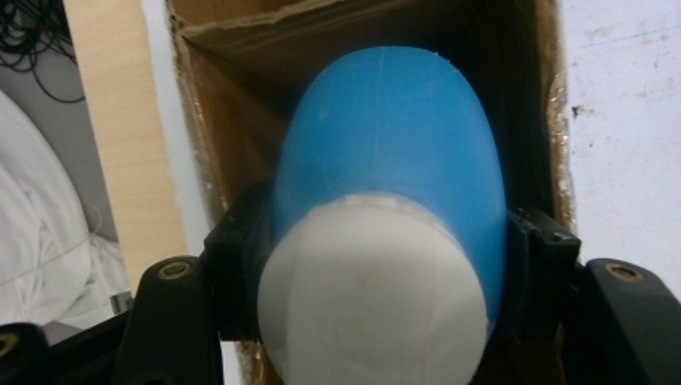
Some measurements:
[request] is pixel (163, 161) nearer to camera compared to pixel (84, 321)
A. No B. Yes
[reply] B
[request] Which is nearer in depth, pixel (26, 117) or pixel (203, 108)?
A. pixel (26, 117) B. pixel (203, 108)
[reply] B
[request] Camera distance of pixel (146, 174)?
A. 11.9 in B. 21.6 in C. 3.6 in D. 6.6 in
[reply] A
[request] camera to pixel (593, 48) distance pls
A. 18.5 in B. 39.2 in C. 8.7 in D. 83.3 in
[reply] C
